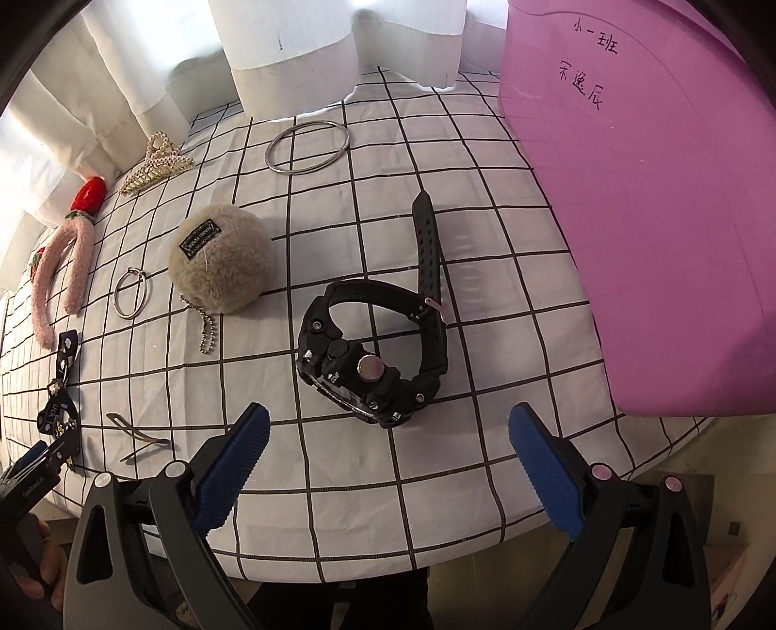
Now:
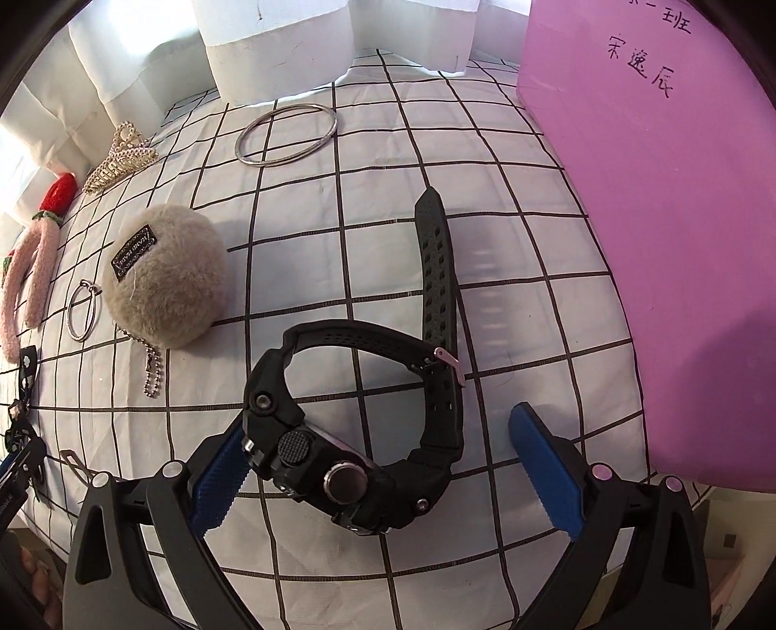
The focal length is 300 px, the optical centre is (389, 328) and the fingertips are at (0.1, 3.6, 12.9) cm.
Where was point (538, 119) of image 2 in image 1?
[515, 127]
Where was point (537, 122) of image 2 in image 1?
[514, 129]
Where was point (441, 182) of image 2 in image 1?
[432, 186]
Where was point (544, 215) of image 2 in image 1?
[514, 207]
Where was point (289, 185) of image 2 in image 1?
[314, 190]
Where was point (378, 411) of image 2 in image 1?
[389, 350]
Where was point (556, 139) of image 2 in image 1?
[529, 143]
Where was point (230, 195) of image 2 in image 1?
[266, 197]
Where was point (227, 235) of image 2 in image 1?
[268, 228]
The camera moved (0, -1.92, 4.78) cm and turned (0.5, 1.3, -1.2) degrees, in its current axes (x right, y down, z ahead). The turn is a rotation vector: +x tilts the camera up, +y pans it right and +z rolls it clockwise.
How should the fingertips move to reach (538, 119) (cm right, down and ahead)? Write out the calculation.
In image 1: (515, 127)
Lens distortion: too large to triangulate
Depth ≈ 15.7 cm
Right of the camera ≈ 10.8 cm
Down from the camera ≈ -15.1 cm
From the fingertips = (right, down, depth) - fingertips = (10.8, -15.1, 15.7) - (0.1, 3.6, 12.9) = (10.7, -18.7, 2.8) cm
If I closed now, would that point be between the fingertips? no
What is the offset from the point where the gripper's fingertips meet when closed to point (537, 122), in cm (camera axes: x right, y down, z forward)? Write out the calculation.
In image 1: (514, 129)
Lens distortion: too large to triangulate
Depth ≈ 16.0 cm
Right of the camera ≈ 10.8 cm
Down from the camera ≈ -15.1 cm
From the fingertips = (right, down, depth) - fingertips = (10.8, -15.1, 16.0) - (0.1, 3.6, 12.9) = (10.7, -18.7, 3.1) cm
If I closed now, would that point be between the fingertips? no
